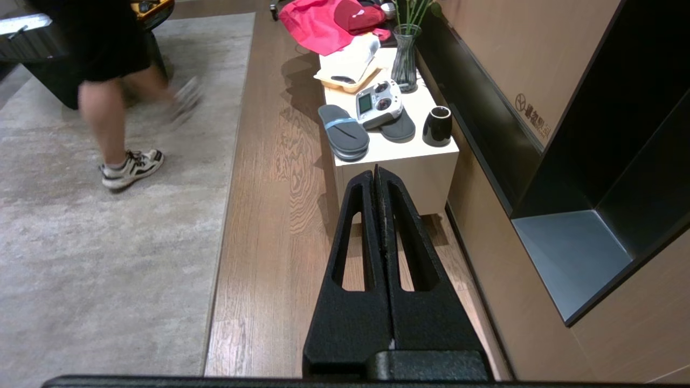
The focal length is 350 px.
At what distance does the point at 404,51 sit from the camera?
1.183 meters

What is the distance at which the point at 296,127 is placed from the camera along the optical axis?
179.5cm

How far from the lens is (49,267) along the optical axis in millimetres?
1293

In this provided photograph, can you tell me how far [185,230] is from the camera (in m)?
1.380

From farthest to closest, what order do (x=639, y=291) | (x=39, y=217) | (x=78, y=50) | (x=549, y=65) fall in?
(x=39, y=217), (x=78, y=50), (x=549, y=65), (x=639, y=291)

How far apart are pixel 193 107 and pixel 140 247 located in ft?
3.052

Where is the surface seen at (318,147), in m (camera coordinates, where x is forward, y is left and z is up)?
(1.678, 0.117, 0.222)

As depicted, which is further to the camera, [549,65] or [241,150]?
[241,150]

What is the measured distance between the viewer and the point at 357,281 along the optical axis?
120.0 centimetres

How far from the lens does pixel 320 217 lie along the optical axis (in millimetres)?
1395

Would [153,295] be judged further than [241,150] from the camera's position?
No

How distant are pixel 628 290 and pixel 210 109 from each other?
1930 millimetres

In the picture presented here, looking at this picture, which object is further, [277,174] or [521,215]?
[277,174]

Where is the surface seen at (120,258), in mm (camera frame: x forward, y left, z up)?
(1305, 840, -246)

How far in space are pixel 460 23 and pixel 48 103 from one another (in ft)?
7.598

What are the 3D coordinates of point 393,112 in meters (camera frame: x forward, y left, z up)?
(1.073, -0.157, 0.253)

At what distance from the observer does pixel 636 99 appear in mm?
690

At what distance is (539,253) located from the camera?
0.829 metres

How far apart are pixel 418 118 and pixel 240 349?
93.4 cm

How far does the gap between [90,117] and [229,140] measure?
0.584 meters

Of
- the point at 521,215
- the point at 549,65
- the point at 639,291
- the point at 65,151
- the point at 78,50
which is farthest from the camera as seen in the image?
the point at 65,151

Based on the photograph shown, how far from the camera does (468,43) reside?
1.044m

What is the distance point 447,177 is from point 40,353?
141.1 cm
